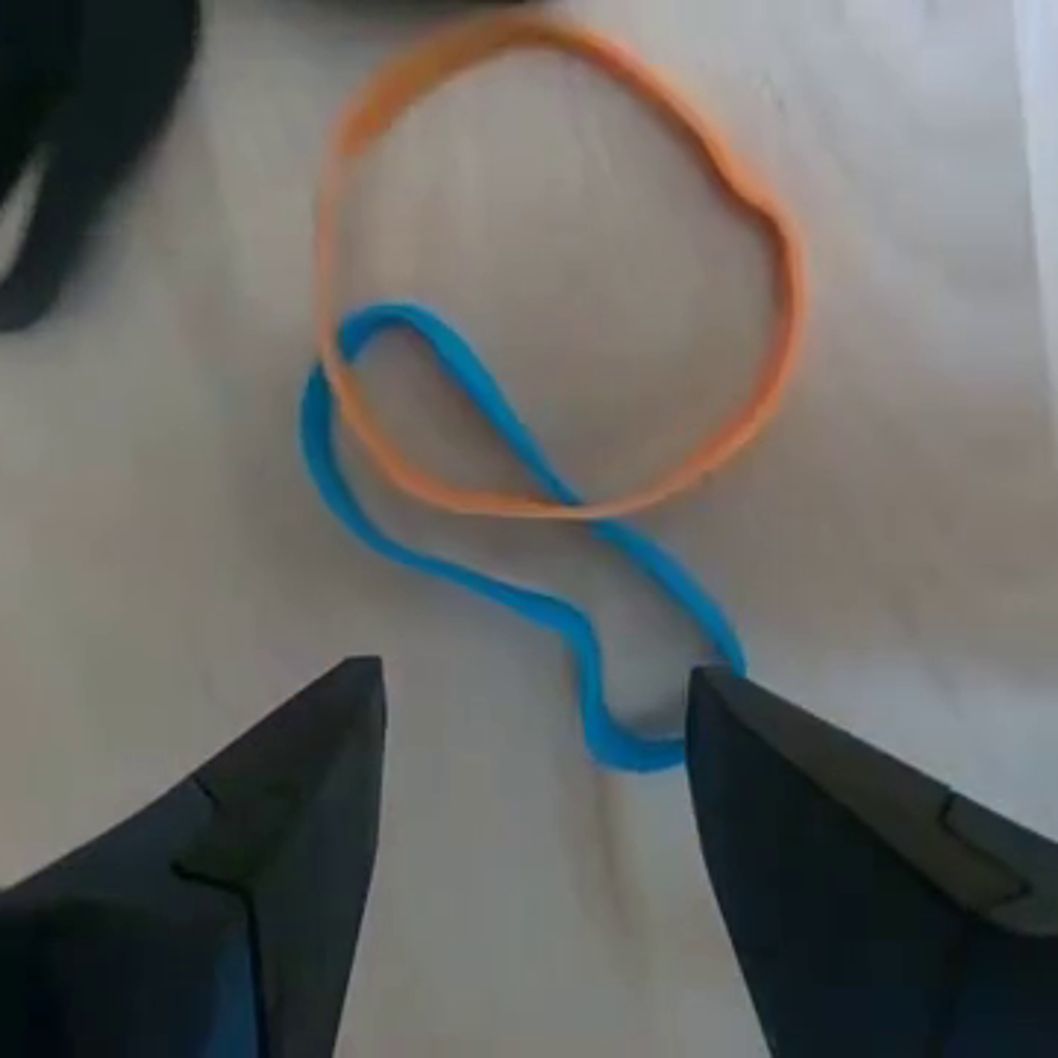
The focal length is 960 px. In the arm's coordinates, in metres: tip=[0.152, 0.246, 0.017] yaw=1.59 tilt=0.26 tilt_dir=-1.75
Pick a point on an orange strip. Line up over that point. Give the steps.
Orange strip: at (465, 45)
Where the gripper would land: (574, 625)
Gap right in the picture ≈ -0.016 m
Gap up in the picture ≈ 0.071 m
Picture right, in the arm's axes = (cos(yaw), sin(yaw)) = (cos(1.59), sin(1.59)) = (-0.019, 1.000)
Picture up, in the arm's axes = (-sin(yaw), cos(yaw)) = (-1.000, -0.019)
Move = gap right × picture right + gap up × picture up = -0.016 × (-0.019, 1.000) + 0.071 × (-1.000, -0.019) = (-0.071, -0.017) m
New position = tip + move = (0.152, 0.246) + (-0.071, -0.017) = (0.081, 0.229) m
Length of the move = √((-0.071)² + (-0.017)²) = 0.073 m
Already lined up (within 0.02 m)? 0.073 ≥ 0.02, so no
